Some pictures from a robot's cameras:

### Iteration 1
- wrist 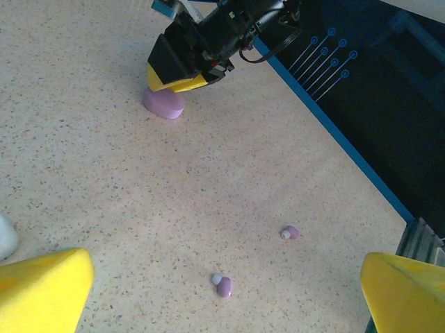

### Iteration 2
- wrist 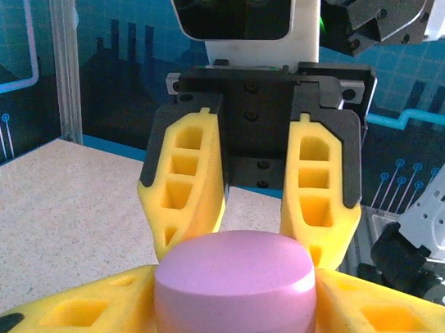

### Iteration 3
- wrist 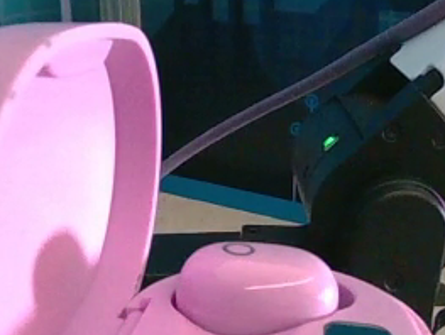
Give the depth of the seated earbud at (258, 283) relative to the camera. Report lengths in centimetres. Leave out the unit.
8.9
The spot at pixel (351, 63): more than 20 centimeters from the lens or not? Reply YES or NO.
YES
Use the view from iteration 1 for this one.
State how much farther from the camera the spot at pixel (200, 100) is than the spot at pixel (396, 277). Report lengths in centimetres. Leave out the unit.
38.9
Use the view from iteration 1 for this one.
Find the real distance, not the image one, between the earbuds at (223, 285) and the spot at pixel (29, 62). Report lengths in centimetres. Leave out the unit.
36.7
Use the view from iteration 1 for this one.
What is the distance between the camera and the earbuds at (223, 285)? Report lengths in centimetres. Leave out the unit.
29.8
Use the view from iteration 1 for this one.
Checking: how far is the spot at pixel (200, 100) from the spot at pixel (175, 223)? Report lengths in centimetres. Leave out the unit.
23.2
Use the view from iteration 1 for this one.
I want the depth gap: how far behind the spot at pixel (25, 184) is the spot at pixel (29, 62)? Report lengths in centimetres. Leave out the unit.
7.5
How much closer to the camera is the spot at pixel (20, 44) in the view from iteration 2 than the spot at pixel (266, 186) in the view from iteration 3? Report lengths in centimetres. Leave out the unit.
18.9
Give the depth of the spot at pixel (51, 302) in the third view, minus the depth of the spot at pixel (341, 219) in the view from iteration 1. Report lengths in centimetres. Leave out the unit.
-37.9
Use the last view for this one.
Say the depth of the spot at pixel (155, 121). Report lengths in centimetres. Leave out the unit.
11.4
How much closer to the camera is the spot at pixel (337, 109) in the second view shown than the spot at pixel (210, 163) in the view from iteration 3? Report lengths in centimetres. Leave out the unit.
77.4
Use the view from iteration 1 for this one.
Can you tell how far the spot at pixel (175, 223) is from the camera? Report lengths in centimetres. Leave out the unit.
32.3
